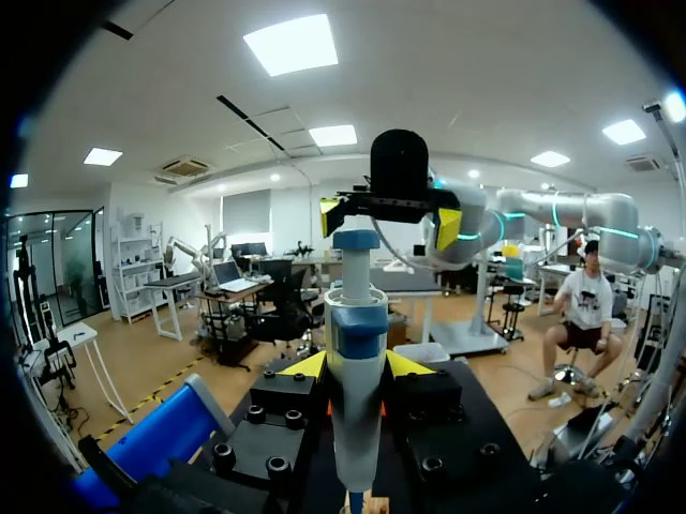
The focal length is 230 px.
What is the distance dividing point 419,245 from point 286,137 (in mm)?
3590

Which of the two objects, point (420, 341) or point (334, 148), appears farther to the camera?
point (334, 148)

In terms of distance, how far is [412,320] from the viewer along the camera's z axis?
2.777 metres

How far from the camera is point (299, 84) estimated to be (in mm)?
1521

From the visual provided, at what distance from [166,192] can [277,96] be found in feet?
13.050

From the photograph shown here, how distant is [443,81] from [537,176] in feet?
11.566

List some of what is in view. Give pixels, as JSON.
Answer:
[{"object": "pipette", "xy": [358, 428]}]

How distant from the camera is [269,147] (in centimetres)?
297.5

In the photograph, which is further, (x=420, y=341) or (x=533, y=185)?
(x=533, y=185)

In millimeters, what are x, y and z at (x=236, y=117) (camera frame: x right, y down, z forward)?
(-1319, -1691, 1880)

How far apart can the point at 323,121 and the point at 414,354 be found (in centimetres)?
272.8

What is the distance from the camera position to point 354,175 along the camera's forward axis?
4.675 metres

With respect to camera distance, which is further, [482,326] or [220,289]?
[482,326]

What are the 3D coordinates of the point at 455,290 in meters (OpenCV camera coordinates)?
(2.159, 0.491, 4.534)

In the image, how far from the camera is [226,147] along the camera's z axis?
2622mm

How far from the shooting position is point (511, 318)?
2397 mm

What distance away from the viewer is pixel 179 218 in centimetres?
415.0

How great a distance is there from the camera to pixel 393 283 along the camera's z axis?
6.688 ft
